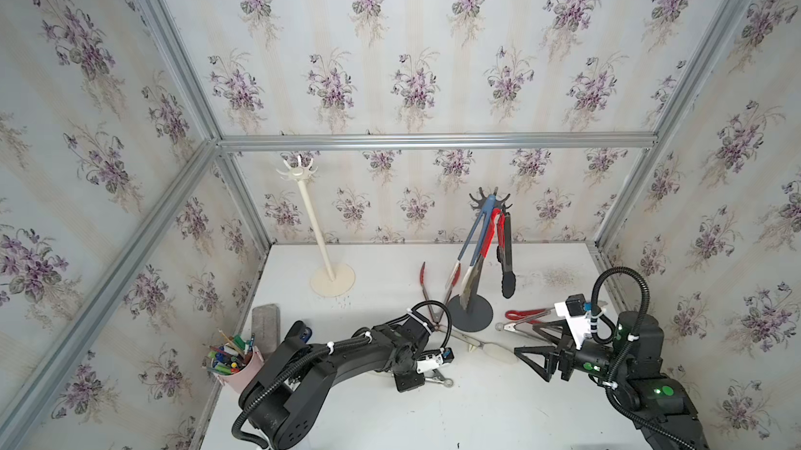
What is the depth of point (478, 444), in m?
0.816
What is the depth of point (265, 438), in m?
0.472
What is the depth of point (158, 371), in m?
0.774
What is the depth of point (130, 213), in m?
0.699
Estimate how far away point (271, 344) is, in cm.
95.2
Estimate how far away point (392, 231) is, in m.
1.238
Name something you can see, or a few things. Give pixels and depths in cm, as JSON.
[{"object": "black tipped steel tongs", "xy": [505, 254], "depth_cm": 80.4}, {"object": "red handled steel tongs", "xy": [473, 273], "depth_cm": 84.2}, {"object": "cream utensil rack stand", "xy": [330, 280], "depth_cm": 112.0}, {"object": "grey whiteboard eraser", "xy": [266, 325], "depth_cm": 98.3}]
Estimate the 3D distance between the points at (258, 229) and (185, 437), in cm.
64.0
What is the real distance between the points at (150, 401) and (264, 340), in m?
0.272
